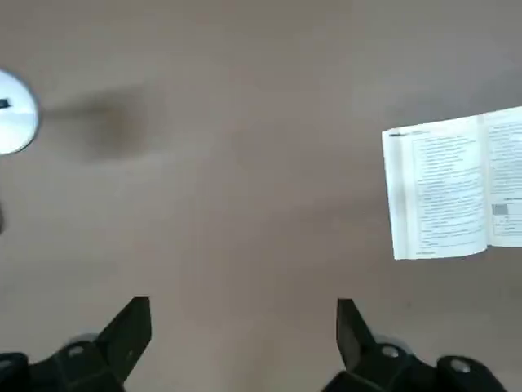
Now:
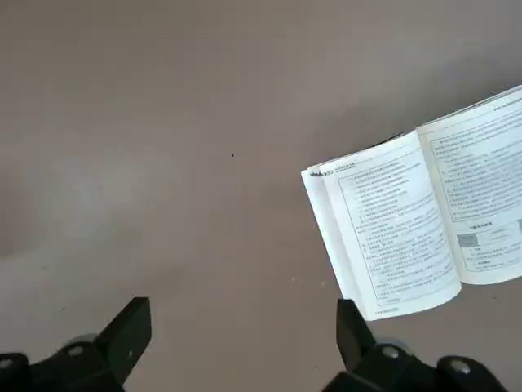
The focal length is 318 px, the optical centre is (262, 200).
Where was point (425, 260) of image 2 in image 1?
[465, 216]
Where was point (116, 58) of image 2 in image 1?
[265, 17]
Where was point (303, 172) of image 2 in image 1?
[383, 132]
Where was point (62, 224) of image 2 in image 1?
[193, 136]
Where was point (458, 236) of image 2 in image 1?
[493, 205]
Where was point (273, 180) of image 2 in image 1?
[360, 133]
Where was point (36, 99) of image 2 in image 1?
[199, 36]
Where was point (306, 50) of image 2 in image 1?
[407, 38]
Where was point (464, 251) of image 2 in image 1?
[495, 218]
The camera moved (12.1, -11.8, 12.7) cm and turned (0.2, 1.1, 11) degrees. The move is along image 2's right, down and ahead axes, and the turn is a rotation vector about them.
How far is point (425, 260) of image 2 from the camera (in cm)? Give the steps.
In image 1: (465, 216)
Lens distortion: small
Without the rotation = (465, 216) rotated by (-0.2, -1.1, -11) degrees = (456, 179)
Shift in y = 179 − 260 = -81 px
Pixels from centre = 179 − 200 = -21 px
Depth = (focal length × move down − pixels from centre × move ahead) / shift = (318 × (-11.8) − (-21) × 12.7) / (-81) = (-3752.4 − (-266.7)) / (-81) = -3485.7 / (-81) = 43.0 cm
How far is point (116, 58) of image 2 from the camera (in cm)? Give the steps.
In image 1: (265, 17)
Lens distortion: small
Without the rotation = (265, 17) rotated by (-0.2, -1.1, -11) degrees = (224, 22)
Shift in x = 224 − 116 = 108 px
Pixels from centre = 224 − 262 = -38 px
Depth = (focal length × move right − pixels from centre × move ahead) / shift = (318 × 12.1 − (-38) × 12.7) / 108 = (3847.8 − (-482.6)) / 108 = 4330.4 / 108 = 40.1 cm
